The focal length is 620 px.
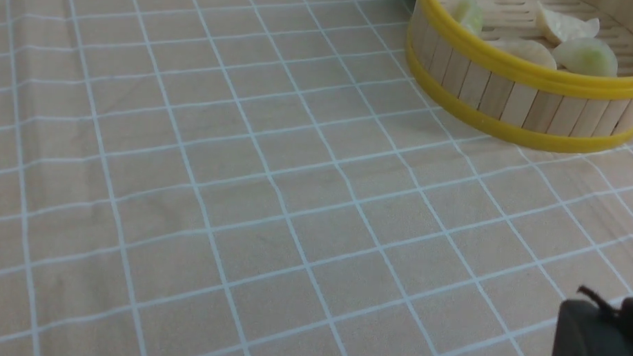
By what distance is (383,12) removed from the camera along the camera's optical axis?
595 millimetres

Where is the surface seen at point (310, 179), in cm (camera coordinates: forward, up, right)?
(42.3, -0.1, -0.4)

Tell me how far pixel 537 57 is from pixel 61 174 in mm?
348

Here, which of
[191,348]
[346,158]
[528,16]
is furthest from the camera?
[528,16]

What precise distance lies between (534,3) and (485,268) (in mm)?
309

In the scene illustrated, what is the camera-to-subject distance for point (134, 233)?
1.223ft

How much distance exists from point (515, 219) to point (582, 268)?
0.053m

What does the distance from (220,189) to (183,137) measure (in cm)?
5.4

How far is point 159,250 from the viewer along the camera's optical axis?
1.201 ft

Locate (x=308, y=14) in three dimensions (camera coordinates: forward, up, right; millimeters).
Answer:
(572, 148, -7)

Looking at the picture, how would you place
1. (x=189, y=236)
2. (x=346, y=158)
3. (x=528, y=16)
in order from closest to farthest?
(x=189, y=236) → (x=346, y=158) → (x=528, y=16)

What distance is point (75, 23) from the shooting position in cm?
51.2

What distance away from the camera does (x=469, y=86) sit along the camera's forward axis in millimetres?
469

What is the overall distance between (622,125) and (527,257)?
155mm

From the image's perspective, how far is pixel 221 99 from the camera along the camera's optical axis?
470mm

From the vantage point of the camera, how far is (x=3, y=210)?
37.4cm

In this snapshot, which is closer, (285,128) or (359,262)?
(359,262)

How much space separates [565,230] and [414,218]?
10.8cm

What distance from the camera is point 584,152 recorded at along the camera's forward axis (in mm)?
480

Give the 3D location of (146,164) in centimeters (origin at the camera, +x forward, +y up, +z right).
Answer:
(41.3, 0.9, -10.9)

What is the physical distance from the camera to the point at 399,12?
59.9cm

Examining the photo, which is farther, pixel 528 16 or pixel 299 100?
pixel 528 16
